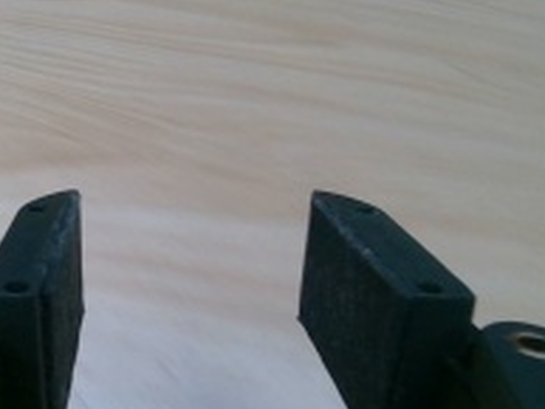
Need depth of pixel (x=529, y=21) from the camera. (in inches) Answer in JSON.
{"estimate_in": 12.7}

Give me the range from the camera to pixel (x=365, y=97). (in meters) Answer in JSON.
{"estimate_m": 0.258}

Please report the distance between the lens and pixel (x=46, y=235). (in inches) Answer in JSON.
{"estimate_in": 3.3}

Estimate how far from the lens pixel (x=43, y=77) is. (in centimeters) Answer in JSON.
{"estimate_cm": 23.3}

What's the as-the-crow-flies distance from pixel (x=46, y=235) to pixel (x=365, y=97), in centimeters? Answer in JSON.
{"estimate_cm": 19.2}

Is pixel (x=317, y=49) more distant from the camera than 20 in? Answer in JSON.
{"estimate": false}

